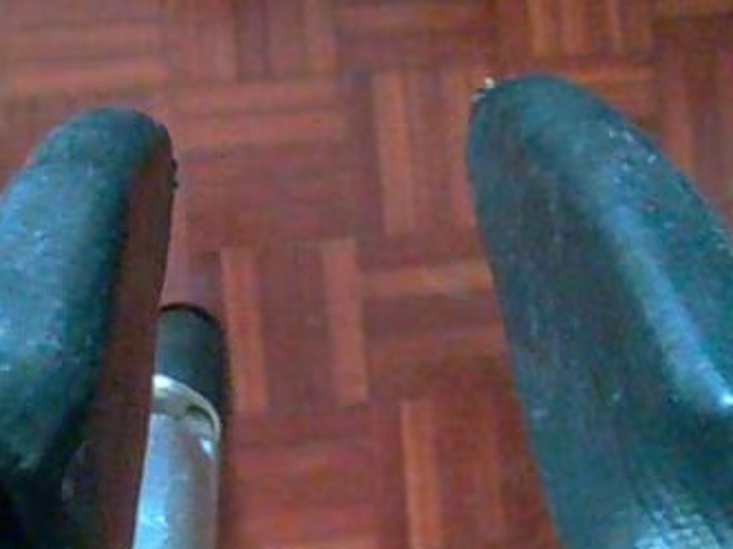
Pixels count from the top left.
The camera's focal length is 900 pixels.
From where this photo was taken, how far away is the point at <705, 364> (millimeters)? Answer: Its depth is about 60 mm.
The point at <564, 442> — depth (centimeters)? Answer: About 7.5 cm.
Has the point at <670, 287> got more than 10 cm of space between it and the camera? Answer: no
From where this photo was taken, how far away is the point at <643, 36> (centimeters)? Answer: The depth is 70.1 cm.
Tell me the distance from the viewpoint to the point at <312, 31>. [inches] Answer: Roughly 26.2 in.
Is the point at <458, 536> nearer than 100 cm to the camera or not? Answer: yes
